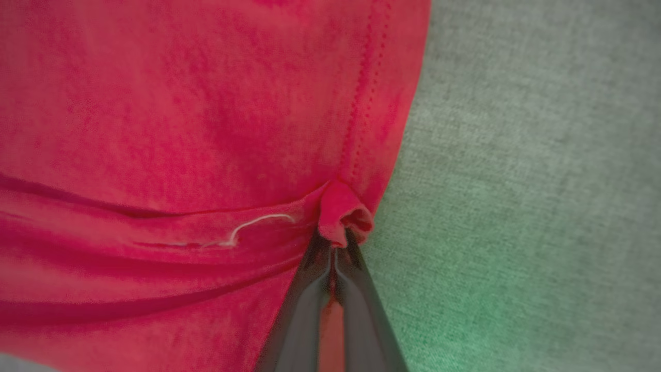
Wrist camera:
What's the depth to the point at (211, 192)?
8.8 cm.
Estimate the camera's range to the point at (155, 260).
9.4 cm.
The point at (229, 156) is how far from the camera?
8.4 cm.
